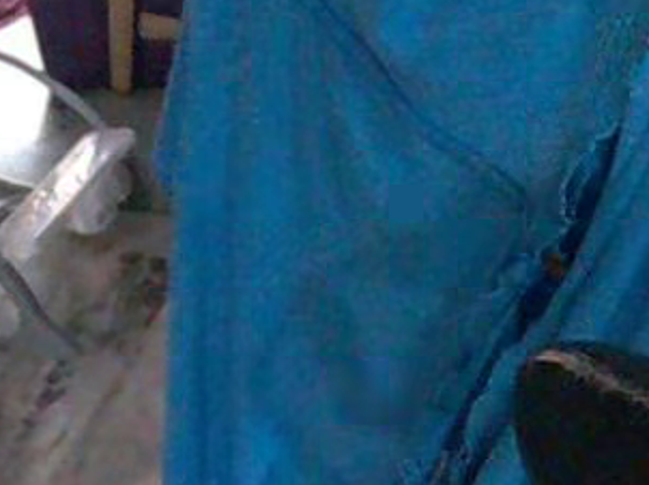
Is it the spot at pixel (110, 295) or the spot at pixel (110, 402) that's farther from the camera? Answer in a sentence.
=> That's the spot at pixel (110, 295).
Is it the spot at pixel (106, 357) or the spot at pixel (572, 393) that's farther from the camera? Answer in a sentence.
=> That's the spot at pixel (106, 357).
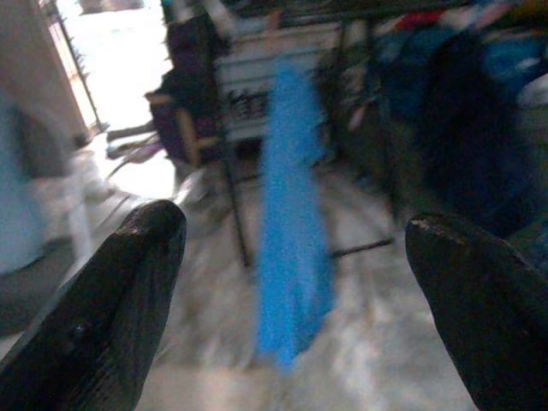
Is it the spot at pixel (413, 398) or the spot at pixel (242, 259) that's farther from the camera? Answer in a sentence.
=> That's the spot at pixel (242, 259).
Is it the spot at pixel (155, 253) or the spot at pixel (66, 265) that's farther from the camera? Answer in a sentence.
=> That's the spot at pixel (66, 265).
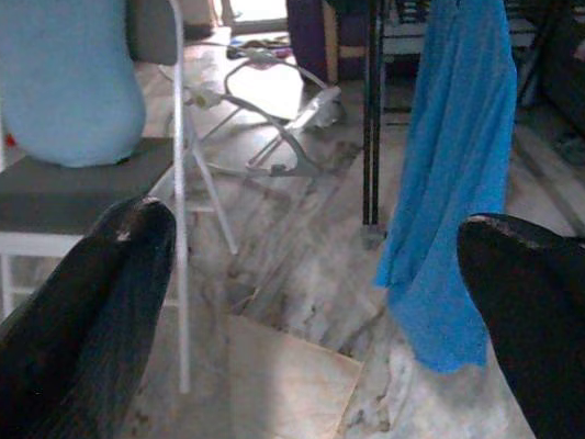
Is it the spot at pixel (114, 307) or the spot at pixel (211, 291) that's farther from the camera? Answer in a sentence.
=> That's the spot at pixel (211, 291).
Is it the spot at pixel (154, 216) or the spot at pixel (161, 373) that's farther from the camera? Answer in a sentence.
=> That's the spot at pixel (161, 373).
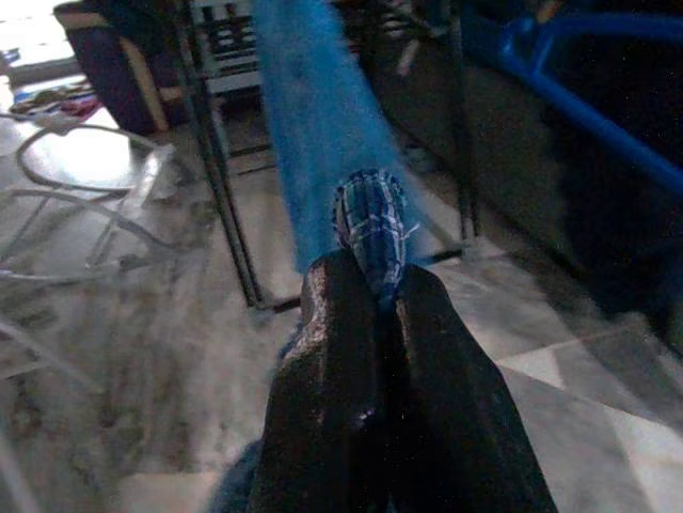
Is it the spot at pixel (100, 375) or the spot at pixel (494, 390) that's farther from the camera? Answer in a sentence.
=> That's the spot at pixel (100, 375).
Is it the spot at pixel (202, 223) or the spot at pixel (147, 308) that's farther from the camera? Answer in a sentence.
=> That's the spot at pixel (202, 223).
